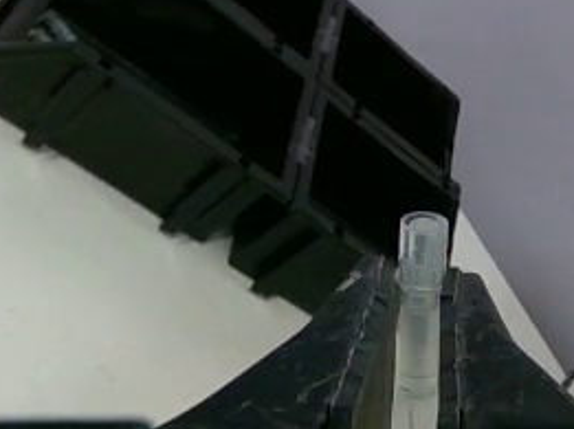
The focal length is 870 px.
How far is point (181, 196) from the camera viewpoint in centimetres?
51.8

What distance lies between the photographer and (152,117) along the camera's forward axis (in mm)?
474

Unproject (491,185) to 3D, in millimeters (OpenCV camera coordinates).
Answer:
(197, -27, 815)

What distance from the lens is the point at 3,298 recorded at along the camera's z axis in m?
0.45

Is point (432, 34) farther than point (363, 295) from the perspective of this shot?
Yes

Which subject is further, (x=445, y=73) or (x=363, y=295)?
(x=445, y=73)

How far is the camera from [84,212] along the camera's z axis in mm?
504

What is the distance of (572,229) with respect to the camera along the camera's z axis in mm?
779

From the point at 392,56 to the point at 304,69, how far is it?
0.14m

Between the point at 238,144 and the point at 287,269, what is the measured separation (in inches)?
4.43

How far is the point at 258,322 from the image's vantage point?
0.55 meters

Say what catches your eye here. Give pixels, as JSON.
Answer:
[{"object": "clear pen cap", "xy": [418, 293]}]

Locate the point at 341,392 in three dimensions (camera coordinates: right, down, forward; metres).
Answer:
(0.006, 0.018, 0.090)

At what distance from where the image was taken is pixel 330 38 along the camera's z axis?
0.62 m

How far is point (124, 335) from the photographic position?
0.48 metres

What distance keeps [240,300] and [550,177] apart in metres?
0.37

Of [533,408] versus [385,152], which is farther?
[385,152]

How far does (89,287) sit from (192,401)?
3.21 inches
